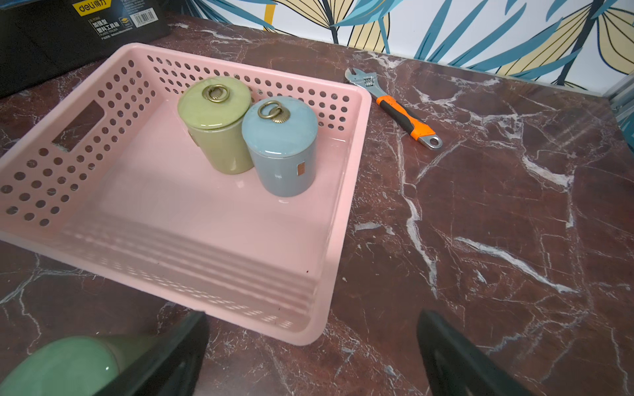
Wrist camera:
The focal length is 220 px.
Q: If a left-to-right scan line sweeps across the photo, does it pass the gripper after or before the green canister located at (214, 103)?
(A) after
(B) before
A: (A)
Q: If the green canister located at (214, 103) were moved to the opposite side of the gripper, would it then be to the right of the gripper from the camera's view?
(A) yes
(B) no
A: (A)
